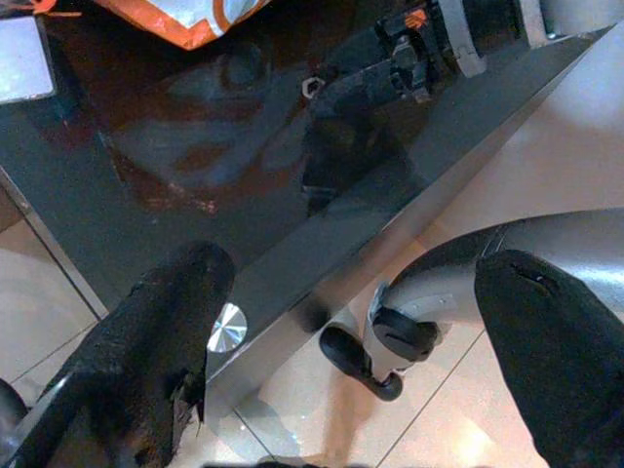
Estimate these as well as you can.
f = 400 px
> So how far is the surface at x=532, y=74 from the surface at x=483, y=401?
24.4 in
> So how far is the surface at x=351, y=231 from the surface at x=326, y=262?
1.1 in
> So how far is the surface at x=269, y=294 from the surface at x=50, y=122?
7.2 in
> From where this photo was taken, how far away is the surface at x=269, y=294?
9.0 in
> Compute the depth of the surface at x=483, y=401 in camera coordinates.
29.4 in
> Estimate the camera's range to the surface at x=19, y=50.
10.5 in
> What distance separates the surface at x=532, y=74 from the camera?
13.4 in
> What depth does the camera see the surface at x=326, y=262 at?
9.5 in
